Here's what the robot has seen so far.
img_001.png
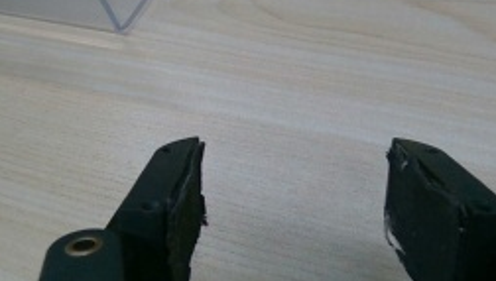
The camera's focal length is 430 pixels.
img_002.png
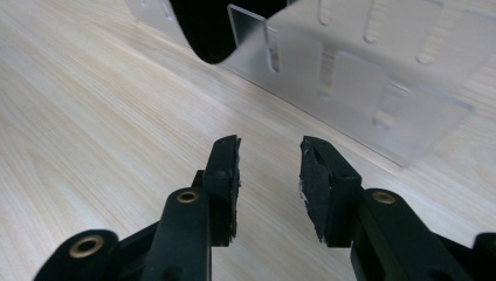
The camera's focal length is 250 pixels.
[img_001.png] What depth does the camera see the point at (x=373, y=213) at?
13.4 centimeters
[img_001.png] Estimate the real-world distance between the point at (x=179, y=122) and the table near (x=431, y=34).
10.6 centimeters
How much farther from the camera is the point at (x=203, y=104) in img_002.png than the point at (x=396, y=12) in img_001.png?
3.4 centimeters
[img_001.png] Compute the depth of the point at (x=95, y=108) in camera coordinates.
17.6 centimeters
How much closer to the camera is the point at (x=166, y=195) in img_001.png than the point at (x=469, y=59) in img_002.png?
8.2 centimeters
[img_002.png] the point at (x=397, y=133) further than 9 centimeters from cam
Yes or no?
yes
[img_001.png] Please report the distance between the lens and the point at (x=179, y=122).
16.6 centimeters
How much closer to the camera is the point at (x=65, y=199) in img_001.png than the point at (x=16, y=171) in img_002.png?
4.0 centimeters
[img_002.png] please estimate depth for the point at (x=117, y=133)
20.5 centimeters
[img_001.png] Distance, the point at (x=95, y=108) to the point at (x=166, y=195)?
11.4 centimeters
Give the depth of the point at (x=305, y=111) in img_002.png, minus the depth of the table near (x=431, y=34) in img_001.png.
3.2 centimeters
